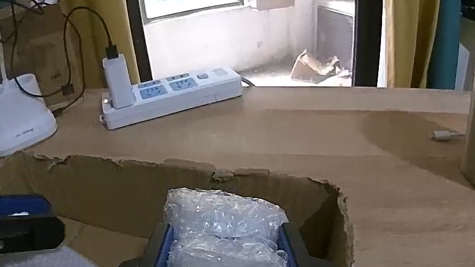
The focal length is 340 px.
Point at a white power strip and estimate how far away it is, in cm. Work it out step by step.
Pixel: (158, 98)
Opposite edges: (102, 112), (239, 76)
Apparent size = √((239 - 102)² + (112 - 76)²) = 142 px
Real size ≈ 18.6 cm
Distance = focal length × real size / apparent size = 340 × 18.6 / 142 = 44.5 cm
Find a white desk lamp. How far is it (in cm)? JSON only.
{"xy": [19, 119], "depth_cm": 41.2}
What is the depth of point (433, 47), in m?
0.831
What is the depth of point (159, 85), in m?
0.448
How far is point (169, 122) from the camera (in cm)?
41.4
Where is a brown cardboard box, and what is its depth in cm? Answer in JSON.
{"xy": [40, 53], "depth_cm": 45.5}
